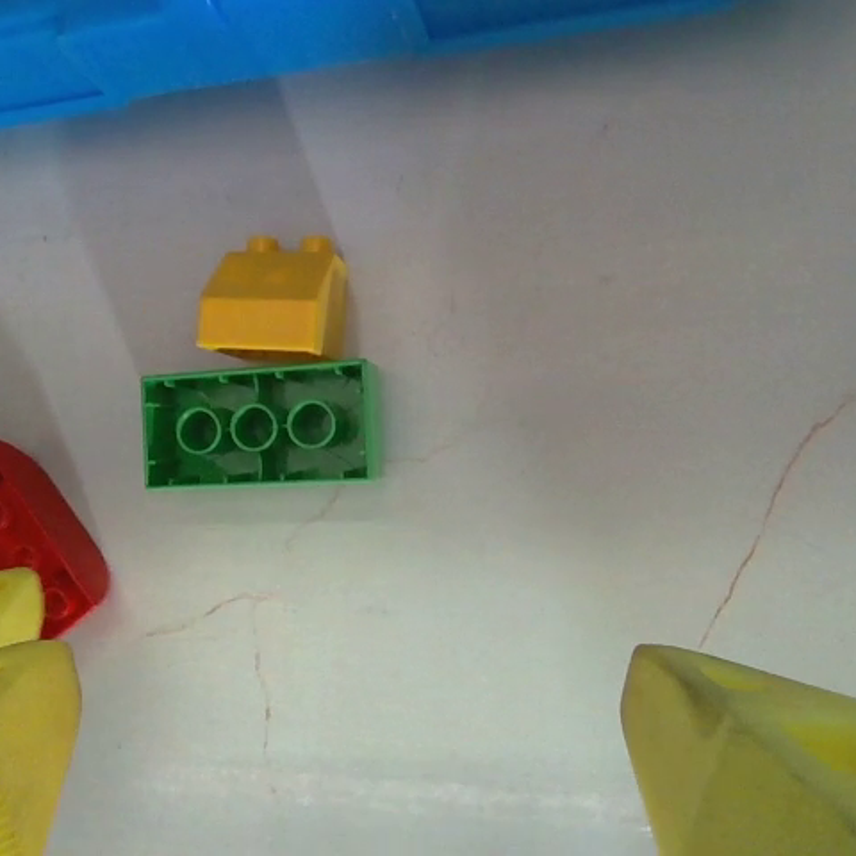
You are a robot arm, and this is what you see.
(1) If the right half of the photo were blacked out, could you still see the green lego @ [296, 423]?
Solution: Yes.
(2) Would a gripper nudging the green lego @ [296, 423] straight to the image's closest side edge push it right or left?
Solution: Left.
